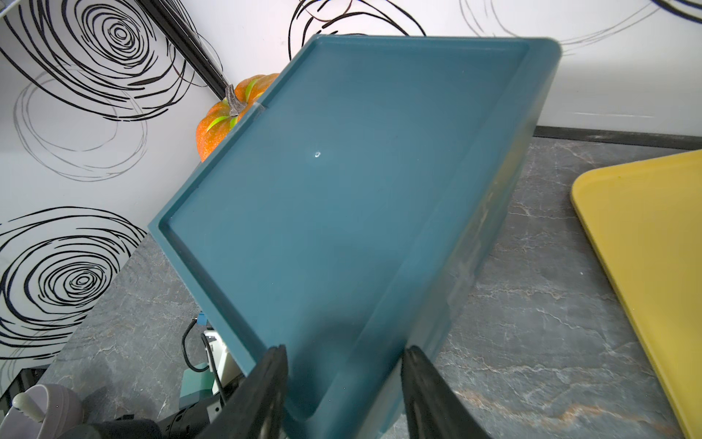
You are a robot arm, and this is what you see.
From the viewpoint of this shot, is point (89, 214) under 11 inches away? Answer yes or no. no
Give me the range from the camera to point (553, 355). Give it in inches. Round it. approx. 9 inches
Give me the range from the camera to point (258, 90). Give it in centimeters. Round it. approx. 41 centimeters
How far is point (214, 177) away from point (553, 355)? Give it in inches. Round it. approx. 13 inches
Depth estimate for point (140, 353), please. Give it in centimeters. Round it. approx. 42 centimeters
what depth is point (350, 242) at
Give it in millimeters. approx. 111 millimeters
